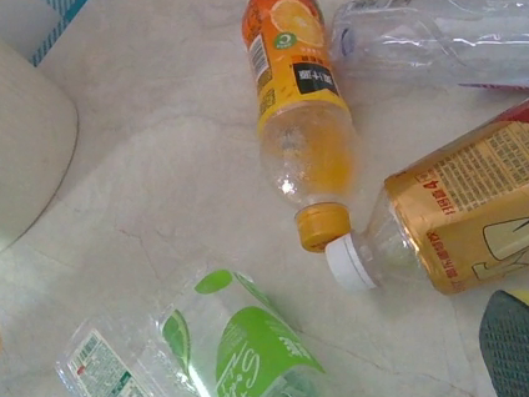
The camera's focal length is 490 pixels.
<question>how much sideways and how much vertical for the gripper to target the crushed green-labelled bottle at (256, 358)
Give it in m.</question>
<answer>right by 0.01; down by 0.13</answer>
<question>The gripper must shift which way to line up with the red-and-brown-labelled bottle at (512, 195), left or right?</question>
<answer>right</answer>
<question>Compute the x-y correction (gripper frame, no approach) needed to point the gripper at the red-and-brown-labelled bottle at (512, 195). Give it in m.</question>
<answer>right by 0.12; down by 0.04</answer>
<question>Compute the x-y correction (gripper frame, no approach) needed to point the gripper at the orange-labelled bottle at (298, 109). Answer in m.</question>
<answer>right by 0.04; down by 0.05</answer>
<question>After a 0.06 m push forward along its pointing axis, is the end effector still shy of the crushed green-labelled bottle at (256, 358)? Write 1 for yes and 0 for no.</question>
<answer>1</answer>
